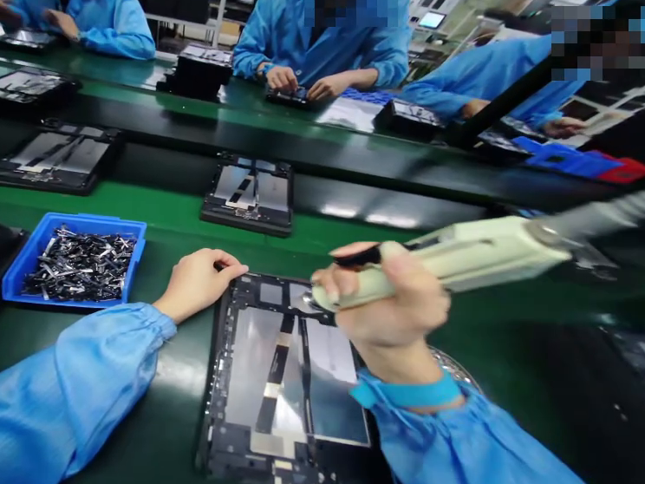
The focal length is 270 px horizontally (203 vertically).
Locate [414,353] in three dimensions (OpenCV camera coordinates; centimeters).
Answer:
(5.4, 9.8, 22.8)

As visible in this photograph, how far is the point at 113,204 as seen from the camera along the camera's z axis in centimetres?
35.4

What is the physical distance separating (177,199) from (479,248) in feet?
1.37

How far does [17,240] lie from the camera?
0.19 m

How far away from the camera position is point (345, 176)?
744 mm

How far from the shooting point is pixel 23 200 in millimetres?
278

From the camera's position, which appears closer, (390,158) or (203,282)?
(203,282)

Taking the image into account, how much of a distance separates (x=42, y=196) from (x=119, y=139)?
23.1 centimetres

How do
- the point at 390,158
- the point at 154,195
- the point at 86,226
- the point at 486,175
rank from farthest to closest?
the point at 486,175
the point at 390,158
the point at 154,195
the point at 86,226

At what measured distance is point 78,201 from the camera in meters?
0.32

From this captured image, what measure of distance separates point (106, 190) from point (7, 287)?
0.882 feet

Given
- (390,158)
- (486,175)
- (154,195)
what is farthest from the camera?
(486,175)

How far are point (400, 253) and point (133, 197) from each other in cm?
41.1

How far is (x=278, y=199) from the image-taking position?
50.4cm

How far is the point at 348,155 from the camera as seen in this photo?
1.05m

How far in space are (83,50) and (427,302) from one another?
1.31m

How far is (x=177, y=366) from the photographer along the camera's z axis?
10.07 inches

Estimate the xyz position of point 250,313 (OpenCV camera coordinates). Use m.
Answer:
(-0.077, 0.109, 0.313)

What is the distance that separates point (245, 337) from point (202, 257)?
0.12m

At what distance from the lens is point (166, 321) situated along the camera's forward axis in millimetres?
219

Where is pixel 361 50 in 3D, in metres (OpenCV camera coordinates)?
(0.122, -0.859, 1.042)

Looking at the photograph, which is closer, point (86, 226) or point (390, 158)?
point (86, 226)

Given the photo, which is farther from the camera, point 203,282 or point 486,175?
point 486,175
